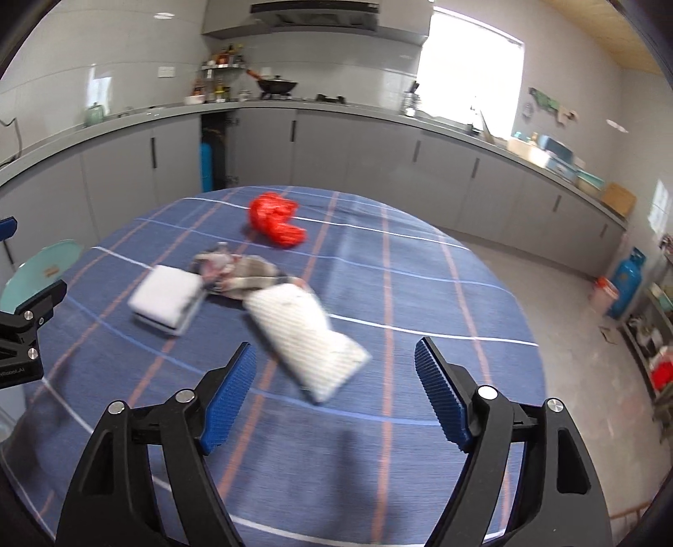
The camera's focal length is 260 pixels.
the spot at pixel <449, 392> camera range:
75 mm
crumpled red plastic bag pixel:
<274, 223>
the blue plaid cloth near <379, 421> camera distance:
154 mm
